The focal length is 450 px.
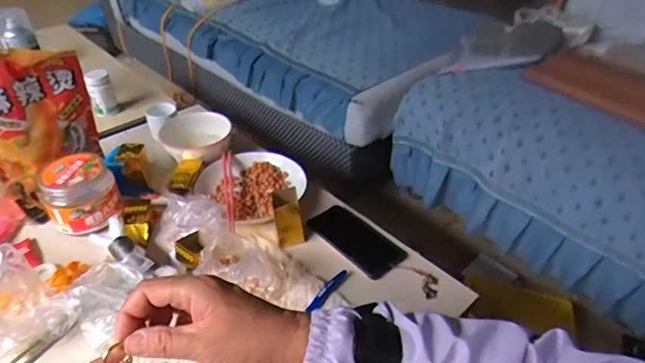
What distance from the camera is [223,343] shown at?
326 mm

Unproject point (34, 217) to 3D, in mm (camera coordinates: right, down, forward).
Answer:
(-483, 60, 753)

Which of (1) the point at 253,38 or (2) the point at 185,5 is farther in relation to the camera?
(2) the point at 185,5

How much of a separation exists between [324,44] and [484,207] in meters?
0.712

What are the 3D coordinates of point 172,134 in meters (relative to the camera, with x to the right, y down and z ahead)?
(-0.311, -0.096, 0.929)

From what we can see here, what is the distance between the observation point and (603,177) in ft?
3.696

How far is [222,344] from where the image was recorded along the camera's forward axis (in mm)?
326

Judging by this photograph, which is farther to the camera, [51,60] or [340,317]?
[51,60]

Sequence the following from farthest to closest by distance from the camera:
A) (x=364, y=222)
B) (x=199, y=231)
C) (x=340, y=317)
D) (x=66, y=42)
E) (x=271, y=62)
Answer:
(x=271, y=62) → (x=66, y=42) → (x=364, y=222) → (x=199, y=231) → (x=340, y=317)

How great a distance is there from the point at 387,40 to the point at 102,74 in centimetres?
86.6

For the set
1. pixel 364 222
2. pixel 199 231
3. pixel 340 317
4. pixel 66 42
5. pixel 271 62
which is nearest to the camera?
pixel 340 317

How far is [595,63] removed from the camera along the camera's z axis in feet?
6.339

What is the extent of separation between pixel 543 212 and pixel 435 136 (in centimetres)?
35.2

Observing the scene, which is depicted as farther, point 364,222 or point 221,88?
point 221,88

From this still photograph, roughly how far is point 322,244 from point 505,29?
121.4 cm

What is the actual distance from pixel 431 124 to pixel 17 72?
0.978 meters

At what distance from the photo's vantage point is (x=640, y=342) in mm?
1252

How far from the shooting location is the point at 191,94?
2.006 m

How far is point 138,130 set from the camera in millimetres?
984

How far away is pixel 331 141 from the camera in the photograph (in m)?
1.397

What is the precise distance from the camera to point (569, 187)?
3.761 feet

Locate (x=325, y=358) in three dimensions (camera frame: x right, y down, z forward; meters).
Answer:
(0.002, 0.132, 0.336)

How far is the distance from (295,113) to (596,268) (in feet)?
3.111
